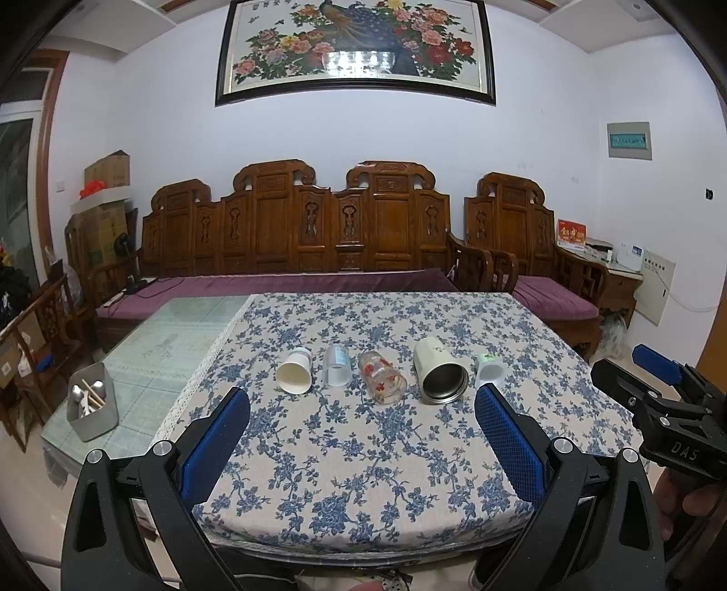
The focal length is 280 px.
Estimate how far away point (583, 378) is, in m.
0.51
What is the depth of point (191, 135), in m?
1.36
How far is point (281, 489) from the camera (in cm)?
32.3
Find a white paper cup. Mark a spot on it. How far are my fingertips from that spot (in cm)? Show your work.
Where the fingertips would meet: pixel (362, 381), depth ≈ 13.1 cm
White paper cup: pixel (294, 378), depth ≈ 50.6 cm
Ahead = object depth - fingertip depth = 50.6 - 13.1 = 37.5 cm
Right of the fingertips ≈ -13.0 cm
Down from the fingertips ≈ 9.6 cm
Straight-line distance = √(ahead² + right² + down²) = √(37.5² + (-13.0)² + 9.6²) = 40.8 cm
